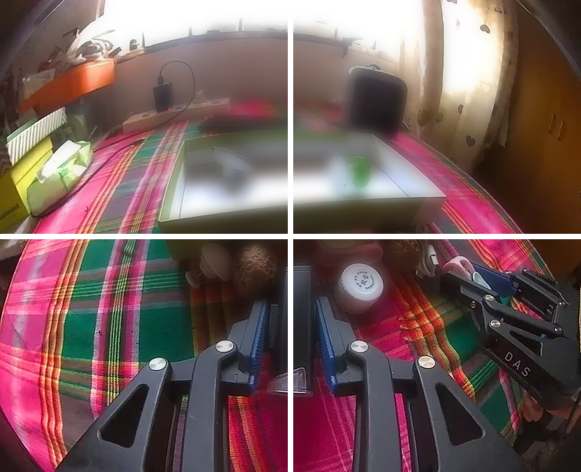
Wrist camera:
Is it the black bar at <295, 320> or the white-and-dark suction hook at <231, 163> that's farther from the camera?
The white-and-dark suction hook.
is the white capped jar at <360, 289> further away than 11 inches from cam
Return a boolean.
False
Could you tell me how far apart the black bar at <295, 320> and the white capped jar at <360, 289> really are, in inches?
Around 2 inches.
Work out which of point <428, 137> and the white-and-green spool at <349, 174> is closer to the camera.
The white-and-green spool at <349, 174>.
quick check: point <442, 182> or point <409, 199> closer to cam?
Point <409, 199>.
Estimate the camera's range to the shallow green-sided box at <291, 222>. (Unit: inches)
Around 6 inches.
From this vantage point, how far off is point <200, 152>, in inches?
Around 9 inches.
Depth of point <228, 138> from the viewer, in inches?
Around 9 inches.
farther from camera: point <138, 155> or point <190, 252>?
Point <138, 155>.
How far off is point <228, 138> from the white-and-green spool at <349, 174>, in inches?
Around 5 inches.
